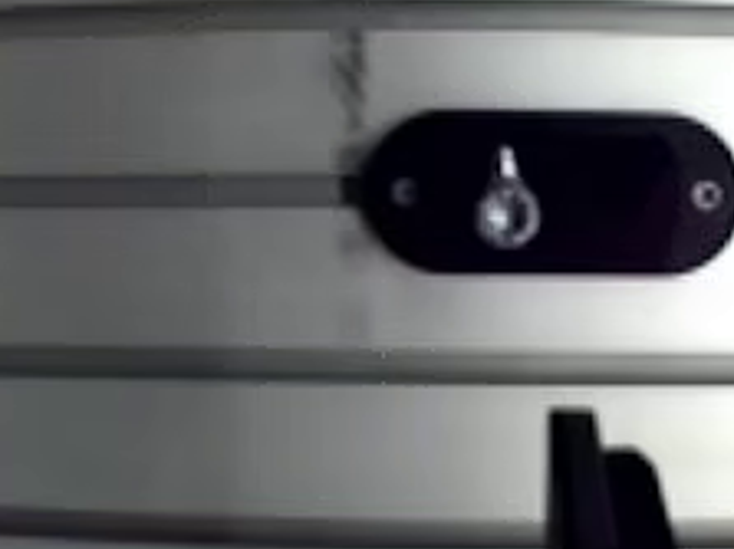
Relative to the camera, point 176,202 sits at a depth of thirty-seven centimetres.
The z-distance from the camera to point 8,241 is thirty-six centimetres.
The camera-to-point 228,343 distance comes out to thirty-six centimetres.
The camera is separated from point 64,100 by thirty-six centimetres.
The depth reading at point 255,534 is thirty-seven centimetres.
